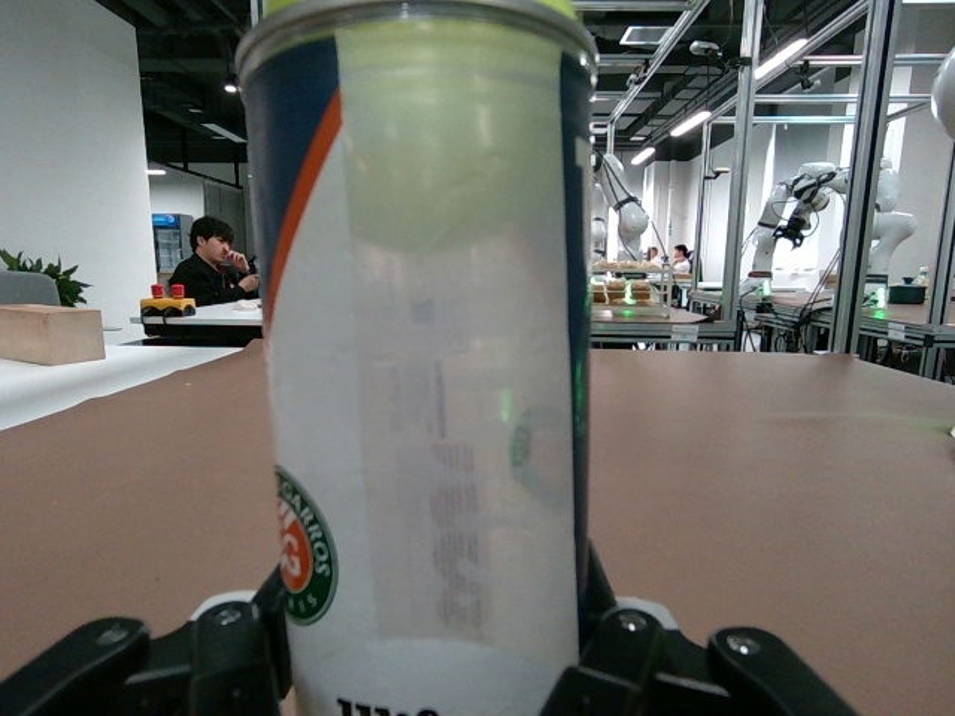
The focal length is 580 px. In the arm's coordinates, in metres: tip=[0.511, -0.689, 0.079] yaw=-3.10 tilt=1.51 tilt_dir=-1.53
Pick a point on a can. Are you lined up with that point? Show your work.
Can: pixel (420, 137)
Where the gripper would land if it went straight down: below the image
Offset right in the image ≈ 0.000 m
Offset up in the image ≈ -0.061 m (measured parallel to the ground, though from here the point appears above the landing spot)
Image right, in the arm's axes = (cos(yaw), sin(yaw)) = (cos(-3.10), sin(-3.10)) = (-0.999, -0.042)
Image up, in the arm's axes = (-sin(yaw), cos(yaw)) = (0.042, -0.999)
Move = offset right × image right + offset up × image up = 0.000 × (-0.999, -0.042) + (-0.061) × (0.042, -0.999) = (-0.003, 0.061) m
Target = tip + move = (0.511, -0.689) + (-0.003, 0.061) = (0.508, -0.628) m
Distance to move = √((-0.003)² + 0.061²) = 0.061 m
Lined up (within 0.02 m)? 0.061 ≥ 0.02, so no
